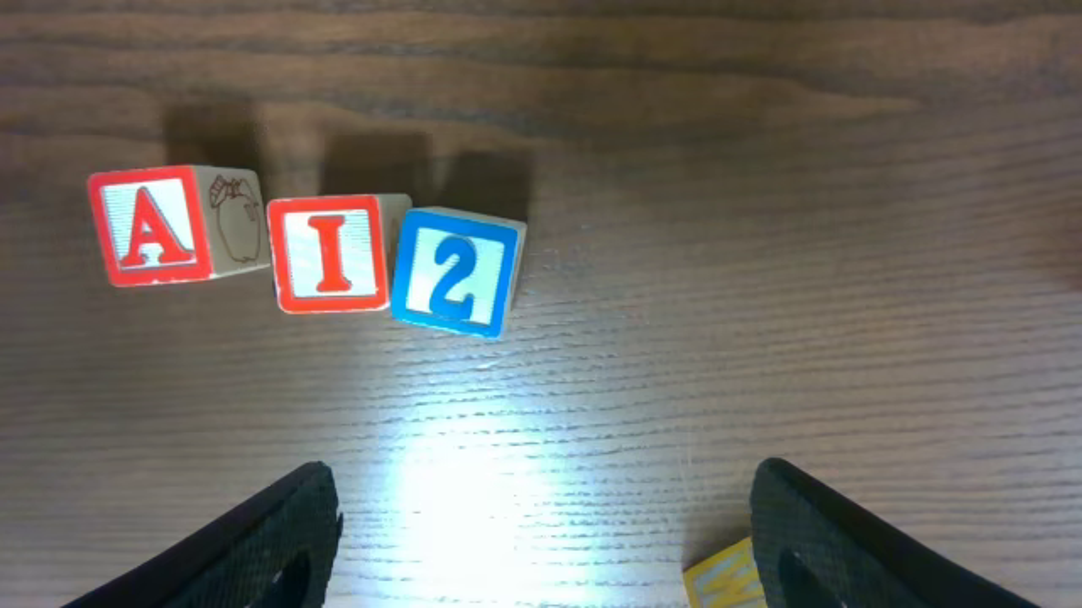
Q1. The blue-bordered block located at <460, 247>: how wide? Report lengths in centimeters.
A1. 3.0

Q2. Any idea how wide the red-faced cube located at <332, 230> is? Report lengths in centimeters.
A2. 3.1

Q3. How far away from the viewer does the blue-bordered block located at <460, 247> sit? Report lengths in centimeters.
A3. 13.8

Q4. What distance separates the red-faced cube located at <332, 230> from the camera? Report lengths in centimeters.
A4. 13.9

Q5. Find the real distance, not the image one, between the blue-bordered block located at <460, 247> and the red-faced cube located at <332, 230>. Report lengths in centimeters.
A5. 3.3

